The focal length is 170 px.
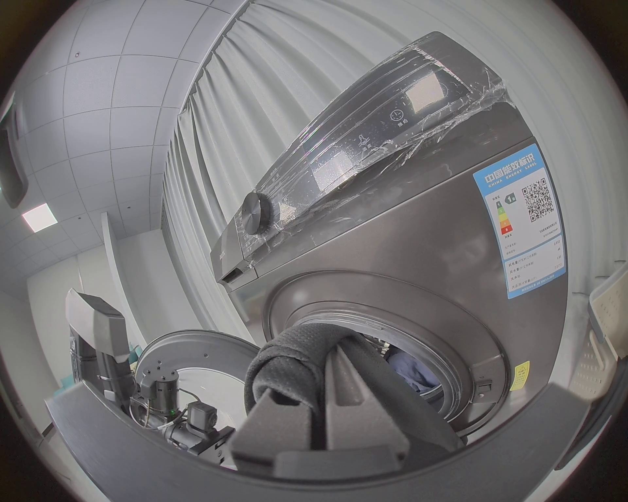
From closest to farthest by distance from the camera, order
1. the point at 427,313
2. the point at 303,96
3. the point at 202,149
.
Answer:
the point at 427,313 → the point at 303,96 → the point at 202,149

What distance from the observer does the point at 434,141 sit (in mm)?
98

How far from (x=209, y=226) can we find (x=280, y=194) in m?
1.462

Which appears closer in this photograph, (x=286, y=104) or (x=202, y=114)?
(x=286, y=104)

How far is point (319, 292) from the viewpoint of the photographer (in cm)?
23.0

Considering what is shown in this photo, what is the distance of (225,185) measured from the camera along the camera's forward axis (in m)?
1.121

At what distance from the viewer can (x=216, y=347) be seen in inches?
12.53

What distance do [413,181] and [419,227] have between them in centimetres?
3.9

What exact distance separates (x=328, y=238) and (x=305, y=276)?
7.2 cm

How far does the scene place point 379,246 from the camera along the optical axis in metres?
0.157

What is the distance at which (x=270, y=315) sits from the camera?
0.340 metres

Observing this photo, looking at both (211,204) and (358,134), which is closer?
(358,134)

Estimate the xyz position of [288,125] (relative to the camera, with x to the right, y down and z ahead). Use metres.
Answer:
(-0.138, -0.658, 0.767)

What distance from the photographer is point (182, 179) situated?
1408 millimetres

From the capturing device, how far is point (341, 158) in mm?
145

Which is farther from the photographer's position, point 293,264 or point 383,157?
point 293,264

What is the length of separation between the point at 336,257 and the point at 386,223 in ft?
0.219

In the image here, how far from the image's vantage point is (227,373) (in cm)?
31.2

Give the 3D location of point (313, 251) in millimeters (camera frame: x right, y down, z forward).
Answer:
(-2, 1, 203)

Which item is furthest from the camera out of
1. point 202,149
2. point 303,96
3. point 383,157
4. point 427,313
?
point 202,149

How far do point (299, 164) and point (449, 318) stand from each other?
23.1 centimetres

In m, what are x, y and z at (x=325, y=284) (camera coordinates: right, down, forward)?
(0.014, 0.044, 0.217)

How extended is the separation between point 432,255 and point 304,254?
0.464 ft
